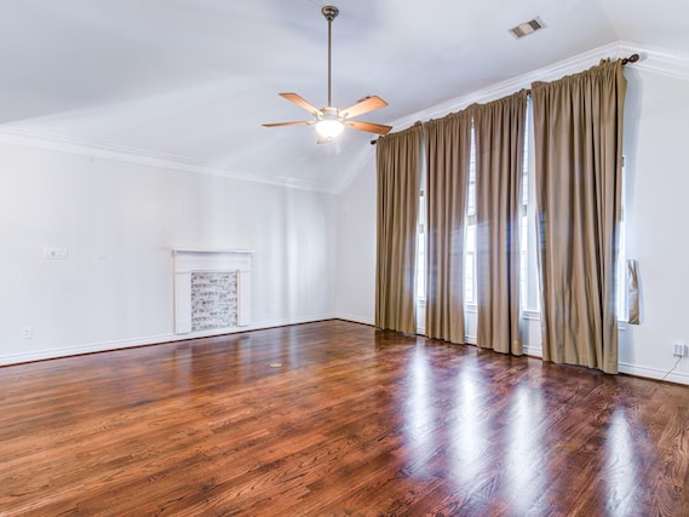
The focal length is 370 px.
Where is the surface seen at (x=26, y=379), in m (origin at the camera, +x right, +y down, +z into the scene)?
(-3.11, 1.18, 3.61)

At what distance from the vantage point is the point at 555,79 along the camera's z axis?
163 inches

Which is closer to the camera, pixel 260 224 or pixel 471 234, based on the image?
pixel 471 234

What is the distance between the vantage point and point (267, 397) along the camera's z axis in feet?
10.4

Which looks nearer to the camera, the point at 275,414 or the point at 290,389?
the point at 275,414

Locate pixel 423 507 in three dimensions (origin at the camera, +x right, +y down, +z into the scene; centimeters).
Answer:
(38, 119, 177)

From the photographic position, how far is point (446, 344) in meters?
4.98

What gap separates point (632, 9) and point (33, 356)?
679cm

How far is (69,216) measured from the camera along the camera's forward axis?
447 centimetres

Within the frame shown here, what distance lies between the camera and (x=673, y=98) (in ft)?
11.2

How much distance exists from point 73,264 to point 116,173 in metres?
1.26

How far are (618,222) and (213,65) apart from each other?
4.32 metres

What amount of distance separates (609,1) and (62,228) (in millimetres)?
5950

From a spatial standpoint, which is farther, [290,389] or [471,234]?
[471,234]

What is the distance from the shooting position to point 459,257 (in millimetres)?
4959

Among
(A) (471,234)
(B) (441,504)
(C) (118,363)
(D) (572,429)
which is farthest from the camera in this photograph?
(A) (471,234)

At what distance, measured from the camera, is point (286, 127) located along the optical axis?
5342 mm

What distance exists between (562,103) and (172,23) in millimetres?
3912

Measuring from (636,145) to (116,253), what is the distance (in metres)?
6.01

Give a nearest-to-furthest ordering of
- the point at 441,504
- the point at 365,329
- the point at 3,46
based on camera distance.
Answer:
the point at 441,504, the point at 3,46, the point at 365,329

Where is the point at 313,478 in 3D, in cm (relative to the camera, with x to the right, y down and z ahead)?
(-17, 119, 200)

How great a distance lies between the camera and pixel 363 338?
5.43 m

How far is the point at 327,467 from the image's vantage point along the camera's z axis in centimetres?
211
